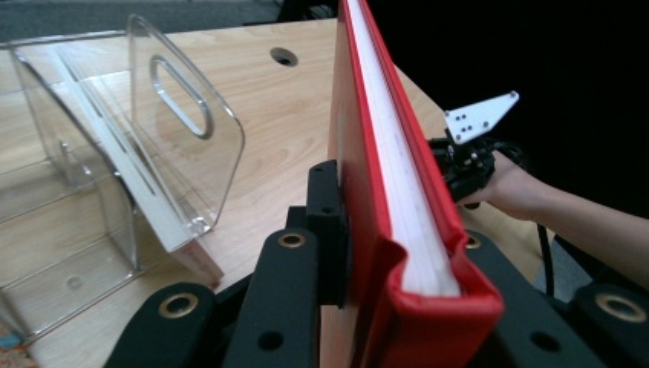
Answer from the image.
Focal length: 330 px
[request] If you stretched a string from the surface at (176, 226) straight to the surface at (538, 197), how long would it be? A rough figure will do.
[reply] 42 centimetres
[request] Quick one: how much further out is the surface at (625, 221) than the surface at (29, 321)? A rough figure will do.
[reply] 14 centimetres
[request] Need to know the nearer one: the surface at (538, 197) or the surface at (173, 143).
[reply] the surface at (173, 143)
[request] From where this photo was taken, how far away is the surface at (274, 215)? A rough figure will do.
[reply] 37 centimetres
[request] Find the distance between the surface at (176, 226) and the camera. A rough figure will do.
[reply] 19 centimetres
[request] I want to know how far the surface at (39, 167) is from the camera. A rough figure will do.
[reply] 30 centimetres
